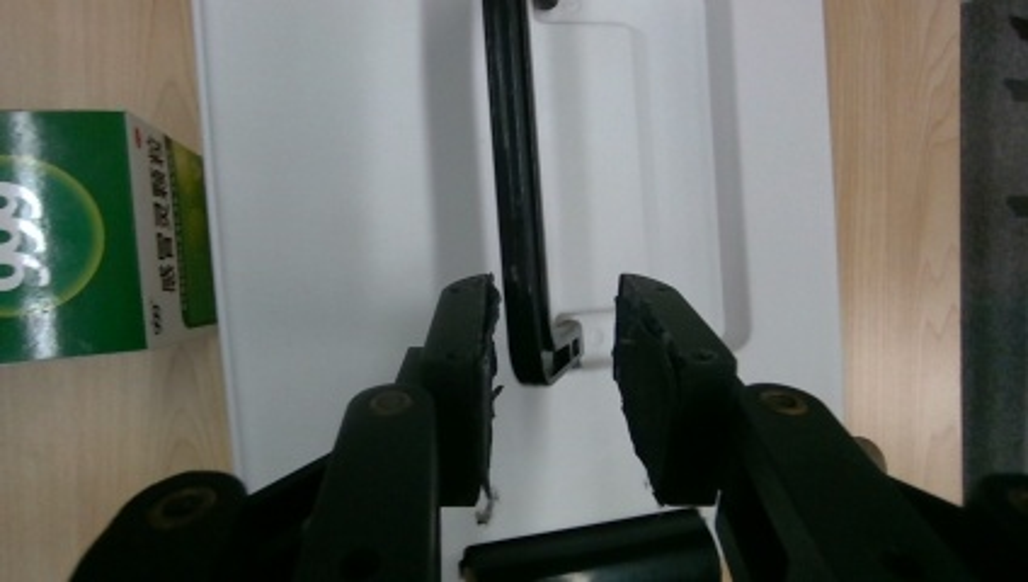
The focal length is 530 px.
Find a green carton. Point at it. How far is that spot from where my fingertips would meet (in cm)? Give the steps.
Where the fingertips would meet: pixel (554, 321), depth ≈ 11.2 cm
Green carton: pixel (88, 236), depth ≈ 17.9 cm
Ahead = object depth - fingertip depth = 17.9 - 11.2 = 6.7 cm
Right of the fingertips ≈ -15.5 cm
Down from the fingertips ≈ -2.5 cm
Total distance = √(ahead² + right² + down²) = √(6.7² + (-15.5)² + (-2.5)²) = 17.1 cm
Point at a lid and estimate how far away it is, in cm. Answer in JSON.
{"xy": [328, 204], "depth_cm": 13.6}
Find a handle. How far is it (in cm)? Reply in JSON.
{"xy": [522, 219], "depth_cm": 10.1}
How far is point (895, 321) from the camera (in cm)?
33.6
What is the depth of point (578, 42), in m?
0.154
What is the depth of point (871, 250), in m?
0.331
